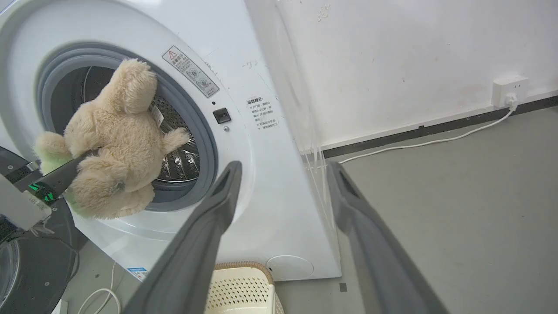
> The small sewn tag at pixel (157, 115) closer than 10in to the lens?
No
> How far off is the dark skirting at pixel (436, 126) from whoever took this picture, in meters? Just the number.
0.808
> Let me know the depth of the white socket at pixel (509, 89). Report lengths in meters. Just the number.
0.692
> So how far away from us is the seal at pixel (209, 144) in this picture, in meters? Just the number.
0.360
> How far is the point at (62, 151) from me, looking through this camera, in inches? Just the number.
10.5
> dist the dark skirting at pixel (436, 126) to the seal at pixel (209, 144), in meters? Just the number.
0.857
